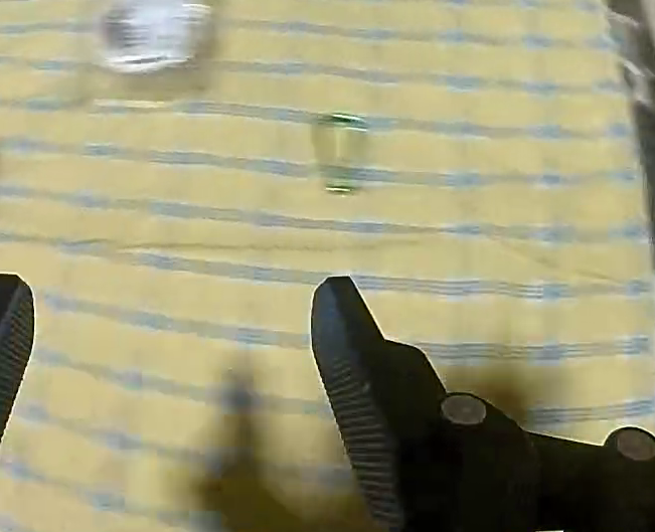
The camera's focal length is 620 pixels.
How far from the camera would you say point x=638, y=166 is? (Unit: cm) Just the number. 34.5
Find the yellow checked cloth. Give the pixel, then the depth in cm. x=275, y=287, 32.1 centimeters
